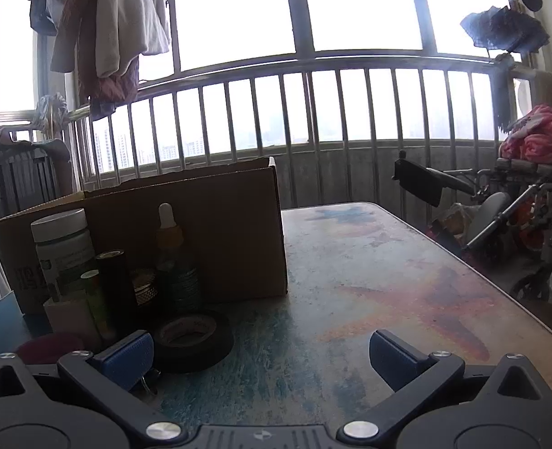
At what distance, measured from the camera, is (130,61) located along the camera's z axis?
123.0cm

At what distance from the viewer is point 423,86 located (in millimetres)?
1535

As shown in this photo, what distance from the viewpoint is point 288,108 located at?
5.597ft

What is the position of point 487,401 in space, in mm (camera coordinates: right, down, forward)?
(47, 37, 56)

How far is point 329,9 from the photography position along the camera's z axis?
5.622ft

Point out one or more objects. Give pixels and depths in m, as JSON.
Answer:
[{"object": "cardboard box", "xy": [220, 224], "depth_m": 0.267}, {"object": "tape roll", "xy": [193, 340], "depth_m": 0.207}]

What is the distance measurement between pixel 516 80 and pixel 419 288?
188.2 centimetres

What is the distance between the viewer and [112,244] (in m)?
0.27

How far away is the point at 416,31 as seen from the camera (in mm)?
1649

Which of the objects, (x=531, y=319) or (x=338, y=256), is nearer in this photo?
(x=531, y=319)

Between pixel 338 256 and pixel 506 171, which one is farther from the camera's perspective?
pixel 506 171

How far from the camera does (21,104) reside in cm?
164.1

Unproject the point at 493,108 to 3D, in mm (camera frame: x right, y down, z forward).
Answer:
(1172, -651, 1475)

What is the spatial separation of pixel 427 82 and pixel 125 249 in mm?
1738

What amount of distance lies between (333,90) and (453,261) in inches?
60.02

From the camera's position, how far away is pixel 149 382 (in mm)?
183

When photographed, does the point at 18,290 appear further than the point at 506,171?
No

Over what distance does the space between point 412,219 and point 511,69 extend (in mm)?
1041
